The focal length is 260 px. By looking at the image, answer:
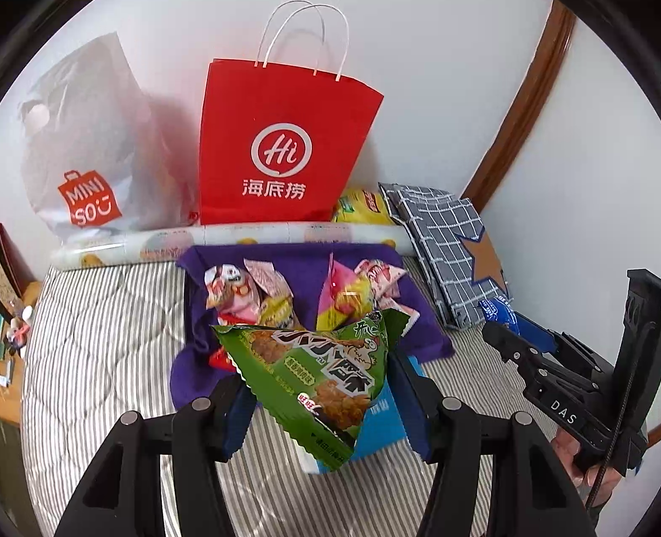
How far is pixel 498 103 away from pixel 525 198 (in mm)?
262

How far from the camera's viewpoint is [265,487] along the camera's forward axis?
0.181m

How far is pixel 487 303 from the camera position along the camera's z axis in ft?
0.595

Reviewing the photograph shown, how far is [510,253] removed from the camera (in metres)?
0.589

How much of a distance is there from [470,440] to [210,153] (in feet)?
1.231

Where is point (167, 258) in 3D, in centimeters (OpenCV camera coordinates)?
(-23.3, -1.8, 31.7)

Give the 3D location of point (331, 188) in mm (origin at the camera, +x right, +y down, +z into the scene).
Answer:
(3, -128, 399)

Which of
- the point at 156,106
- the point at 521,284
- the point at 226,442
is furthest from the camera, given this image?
the point at 521,284

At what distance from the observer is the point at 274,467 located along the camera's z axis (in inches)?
7.88

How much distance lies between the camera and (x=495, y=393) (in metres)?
0.341

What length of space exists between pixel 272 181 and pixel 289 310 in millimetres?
203

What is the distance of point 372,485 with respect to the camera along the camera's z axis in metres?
0.207

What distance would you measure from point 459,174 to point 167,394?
780 millimetres

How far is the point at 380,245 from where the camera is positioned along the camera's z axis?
17.54 inches

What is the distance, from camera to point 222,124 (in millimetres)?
269

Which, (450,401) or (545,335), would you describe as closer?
(450,401)

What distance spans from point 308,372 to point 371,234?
14.95 inches

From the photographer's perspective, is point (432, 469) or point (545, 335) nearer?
point (545, 335)

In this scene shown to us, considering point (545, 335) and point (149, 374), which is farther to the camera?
point (149, 374)

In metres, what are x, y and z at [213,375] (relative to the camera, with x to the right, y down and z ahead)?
(-0.125, 0.113, 0.239)

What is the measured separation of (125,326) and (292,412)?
30.0cm

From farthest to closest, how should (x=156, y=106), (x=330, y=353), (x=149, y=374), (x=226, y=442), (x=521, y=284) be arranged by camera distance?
(x=521, y=284) → (x=156, y=106) → (x=149, y=374) → (x=330, y=353) → (x=226, y=442)

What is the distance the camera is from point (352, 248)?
425 millimetres
